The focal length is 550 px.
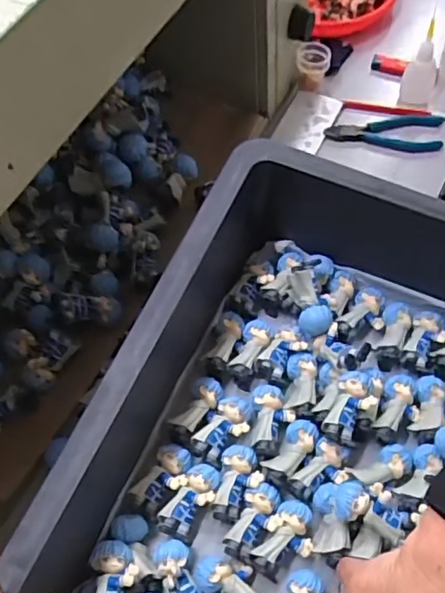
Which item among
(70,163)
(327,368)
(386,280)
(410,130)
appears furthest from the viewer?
(410,130)

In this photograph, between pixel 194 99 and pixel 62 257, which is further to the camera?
pixel 194 99

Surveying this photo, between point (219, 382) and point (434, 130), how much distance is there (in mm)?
399

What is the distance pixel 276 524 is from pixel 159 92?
505 mm

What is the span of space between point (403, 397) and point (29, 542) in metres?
0.301

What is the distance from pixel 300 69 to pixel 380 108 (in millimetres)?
103

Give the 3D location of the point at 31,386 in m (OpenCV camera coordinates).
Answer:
(-0.163, 0.081, 0.478)

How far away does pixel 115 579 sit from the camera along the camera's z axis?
36.5 centimetres

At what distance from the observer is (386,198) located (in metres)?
0.446

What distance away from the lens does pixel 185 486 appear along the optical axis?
41.2 centimetres

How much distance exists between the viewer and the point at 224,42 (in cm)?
59.5

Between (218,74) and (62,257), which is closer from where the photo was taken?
(62,257)

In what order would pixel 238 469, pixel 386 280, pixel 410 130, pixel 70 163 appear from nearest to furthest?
pixel 238 469, pixel 386 280, pixel 70 163, pixel 410 130

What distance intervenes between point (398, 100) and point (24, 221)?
0.449 metres

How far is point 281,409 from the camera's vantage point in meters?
0.447

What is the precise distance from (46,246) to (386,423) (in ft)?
1.154

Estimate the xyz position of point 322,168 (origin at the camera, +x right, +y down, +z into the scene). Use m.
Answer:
(0.080, -0.096, 0.455)

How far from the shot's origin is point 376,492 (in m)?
0.378

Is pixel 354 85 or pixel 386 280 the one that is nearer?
pixel 386 280

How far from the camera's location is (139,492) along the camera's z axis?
412 mm

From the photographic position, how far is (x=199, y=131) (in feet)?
2.289

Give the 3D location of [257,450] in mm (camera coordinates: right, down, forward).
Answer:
(28, 127, 433)

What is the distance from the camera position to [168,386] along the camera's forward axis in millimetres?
457
